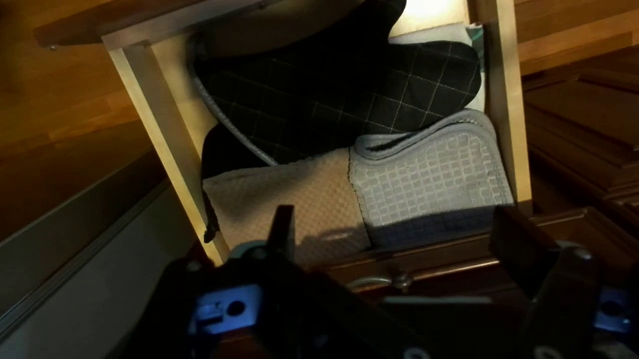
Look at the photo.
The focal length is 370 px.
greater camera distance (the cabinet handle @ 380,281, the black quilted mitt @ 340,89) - The black quilted mitt.
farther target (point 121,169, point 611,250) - Point 121,169.
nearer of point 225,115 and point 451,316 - Point 451,316.
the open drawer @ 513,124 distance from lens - 427 millimetres.
